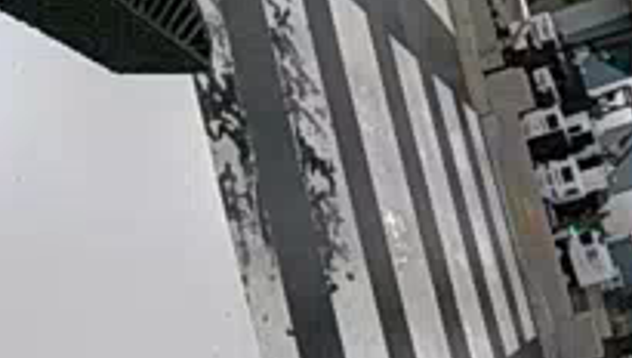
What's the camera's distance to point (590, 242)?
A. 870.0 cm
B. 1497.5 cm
A. 870.0 cm
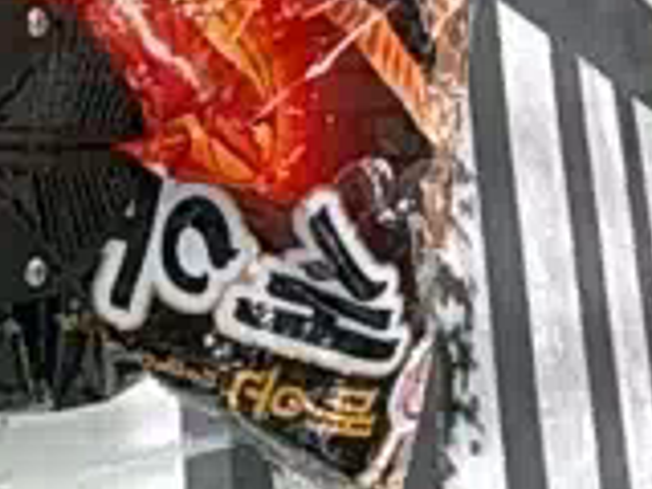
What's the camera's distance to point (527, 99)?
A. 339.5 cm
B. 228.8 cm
A. 339.5 cm
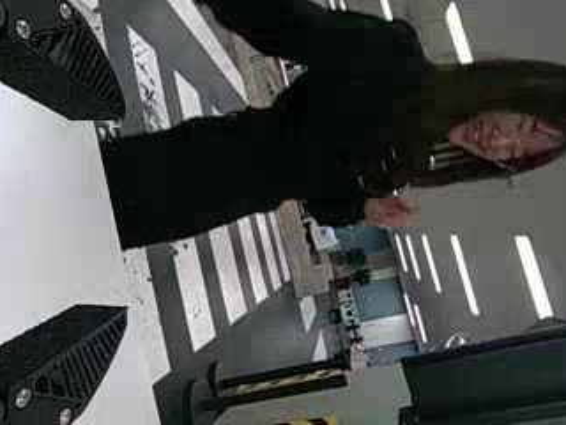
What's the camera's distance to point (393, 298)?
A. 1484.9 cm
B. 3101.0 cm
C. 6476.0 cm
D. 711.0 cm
A. 1484.9 cm
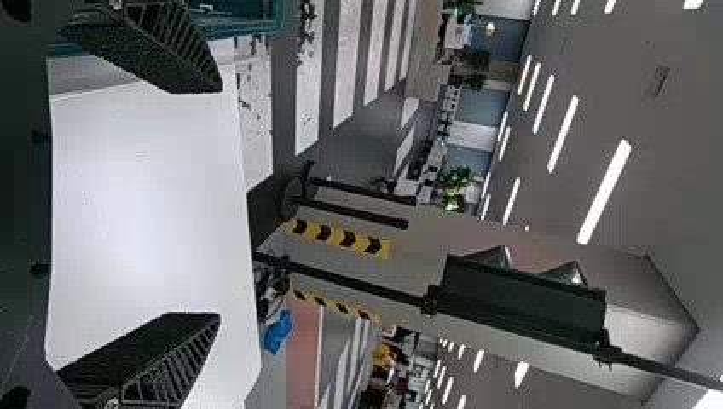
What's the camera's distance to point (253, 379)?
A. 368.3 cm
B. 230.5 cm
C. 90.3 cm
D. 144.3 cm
C. 90.3 cm
